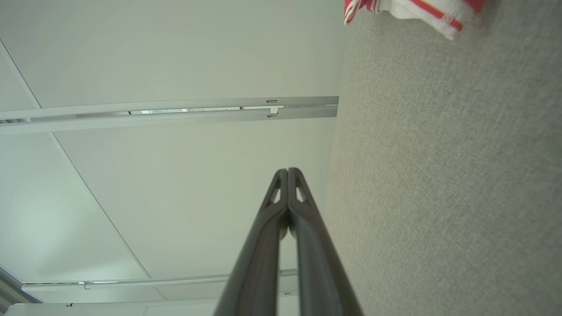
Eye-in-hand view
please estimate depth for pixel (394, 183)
20.9 centimeters
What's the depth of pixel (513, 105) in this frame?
10.6 centimeters
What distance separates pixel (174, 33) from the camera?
55.3 centimeters
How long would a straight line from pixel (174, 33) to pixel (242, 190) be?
54.9 centimeters
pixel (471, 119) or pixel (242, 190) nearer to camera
Pixel (471, 119)
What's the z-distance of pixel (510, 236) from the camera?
11.1 centimeters
